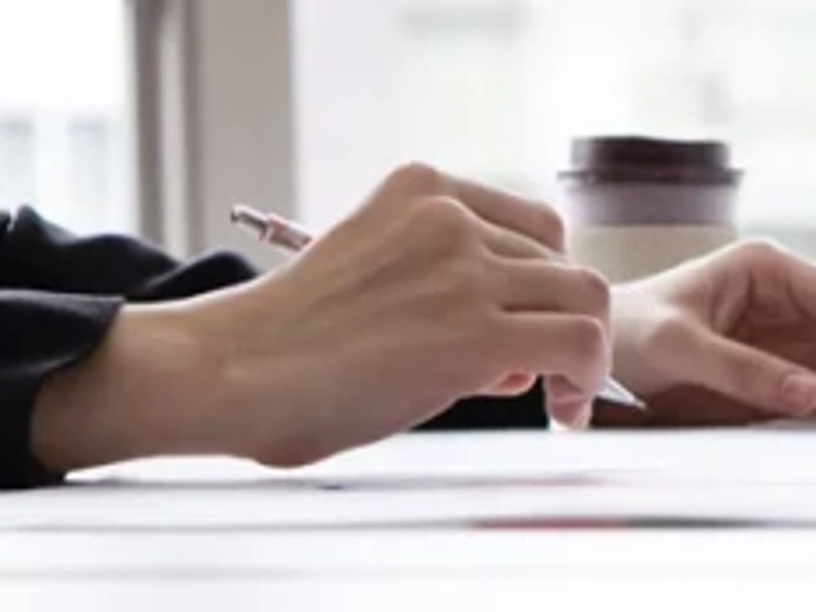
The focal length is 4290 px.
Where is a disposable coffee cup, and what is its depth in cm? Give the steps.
Location: (646, 204)
Opposite edges: (565, 215), (737, 190)
Size in the image = √((737 − 565)² + (215 − 190)²) = 174 px
Physical size ≈ 7.7 cm
Distance from the camera = focal length × physical size / size in the image = 4290 × 7.7 / 174 = 189.8 cm
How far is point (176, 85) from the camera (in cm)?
233.4
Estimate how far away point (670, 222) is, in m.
1.92
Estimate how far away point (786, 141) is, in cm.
238.5
